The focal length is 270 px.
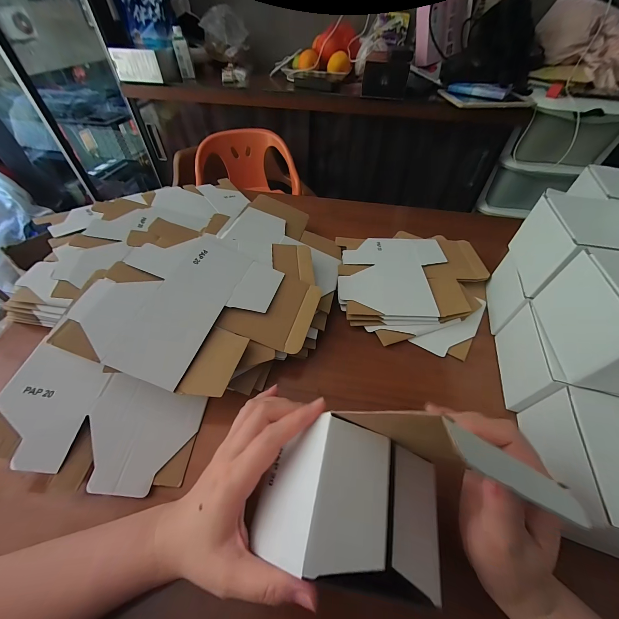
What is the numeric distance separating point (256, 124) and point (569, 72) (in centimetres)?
105.0

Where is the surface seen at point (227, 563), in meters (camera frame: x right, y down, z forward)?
(-0.054, 0.168, 0.177)

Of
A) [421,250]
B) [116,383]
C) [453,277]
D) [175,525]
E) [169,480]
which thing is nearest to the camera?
[175,525]

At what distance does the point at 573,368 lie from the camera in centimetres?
26.0

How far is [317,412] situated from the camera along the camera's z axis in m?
0.21

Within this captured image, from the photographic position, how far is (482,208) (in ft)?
3.65

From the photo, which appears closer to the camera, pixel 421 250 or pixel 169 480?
pixel 169 480

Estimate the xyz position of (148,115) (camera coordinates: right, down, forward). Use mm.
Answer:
(-630, -760, 1050)

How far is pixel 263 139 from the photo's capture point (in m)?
0.93

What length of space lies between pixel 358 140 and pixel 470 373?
99.8 centimetres

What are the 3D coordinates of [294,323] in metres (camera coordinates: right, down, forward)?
(-0.020, 0.018, 0.357)

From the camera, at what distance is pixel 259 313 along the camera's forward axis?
0.35 meters

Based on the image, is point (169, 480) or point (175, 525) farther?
point (169, 480)

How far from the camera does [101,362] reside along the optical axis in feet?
0.92

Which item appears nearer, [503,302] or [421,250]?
[503,302]

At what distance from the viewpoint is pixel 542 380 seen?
11.04 inches

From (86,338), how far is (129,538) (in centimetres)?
19.2

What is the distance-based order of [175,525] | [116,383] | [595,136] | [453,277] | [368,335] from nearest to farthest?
[175,525]
[116,383]
[368,335]
[453,277]
[595,136]

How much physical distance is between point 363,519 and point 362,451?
0.126 ft

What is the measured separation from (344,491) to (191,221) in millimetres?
509

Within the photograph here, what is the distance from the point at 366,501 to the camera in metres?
0.17

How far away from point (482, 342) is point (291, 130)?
0.99m

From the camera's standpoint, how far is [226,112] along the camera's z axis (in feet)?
3.20
